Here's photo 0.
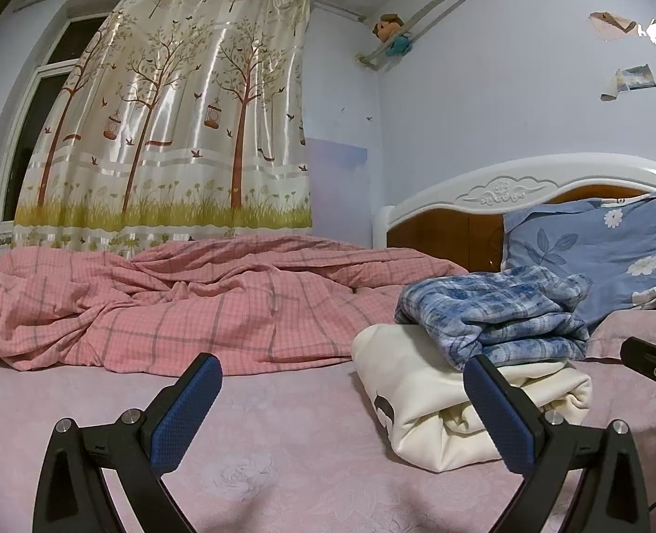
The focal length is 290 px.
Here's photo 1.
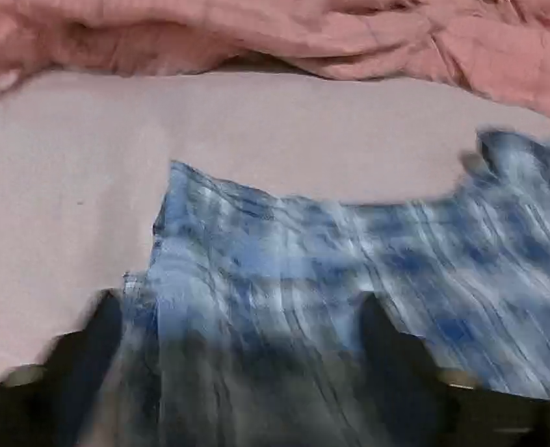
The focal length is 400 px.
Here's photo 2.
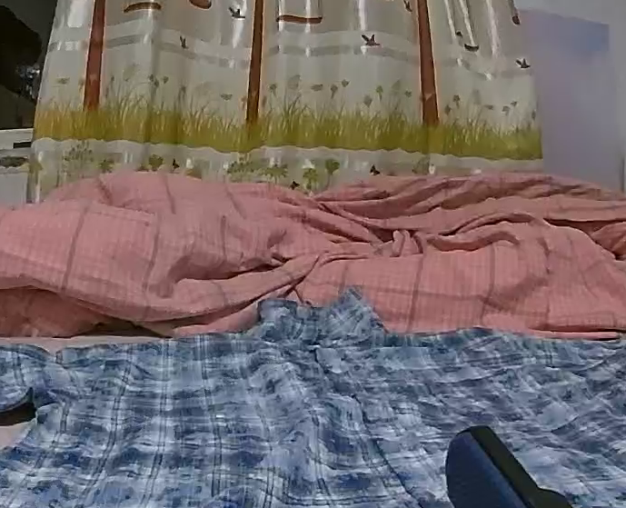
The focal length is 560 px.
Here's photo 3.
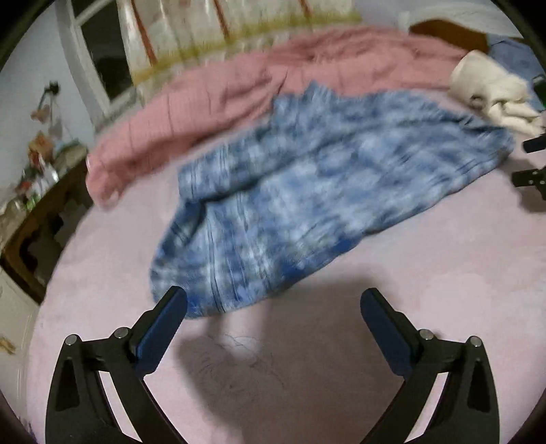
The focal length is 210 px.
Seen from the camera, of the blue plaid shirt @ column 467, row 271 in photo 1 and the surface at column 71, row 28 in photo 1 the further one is the surface at column 71, row 28 in photo 1.
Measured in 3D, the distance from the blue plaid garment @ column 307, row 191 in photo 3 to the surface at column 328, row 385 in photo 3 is 174 millimeters.
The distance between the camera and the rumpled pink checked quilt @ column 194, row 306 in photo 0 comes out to 483 millimeters.
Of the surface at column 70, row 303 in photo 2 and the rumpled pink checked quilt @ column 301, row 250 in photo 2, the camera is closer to the surface at column 70, row 303 in photo 2.
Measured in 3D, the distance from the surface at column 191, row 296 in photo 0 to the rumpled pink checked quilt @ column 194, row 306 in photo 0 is 120 millimeters.
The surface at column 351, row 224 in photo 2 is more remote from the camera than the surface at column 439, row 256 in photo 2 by 189 millimeters.
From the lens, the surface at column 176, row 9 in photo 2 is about 1330 millimeters away.
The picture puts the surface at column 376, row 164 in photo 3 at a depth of 200 millimeters.
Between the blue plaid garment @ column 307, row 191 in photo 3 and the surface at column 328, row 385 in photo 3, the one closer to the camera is the surface at column 328, row 385 in photo 3.
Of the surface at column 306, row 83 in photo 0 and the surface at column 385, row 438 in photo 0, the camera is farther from the surface at column 306, row 83 in photo 0.
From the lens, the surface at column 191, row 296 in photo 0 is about 587 millimeters away.
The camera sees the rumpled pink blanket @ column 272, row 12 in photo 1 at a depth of 407 millimeters.
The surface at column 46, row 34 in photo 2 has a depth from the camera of 1548 millimeters.
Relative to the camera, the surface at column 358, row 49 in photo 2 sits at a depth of 1345 millimeters.
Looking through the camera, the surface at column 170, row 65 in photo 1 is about 450 millimeters away.
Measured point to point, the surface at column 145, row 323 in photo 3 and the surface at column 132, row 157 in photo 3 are 530 millimeters apart.
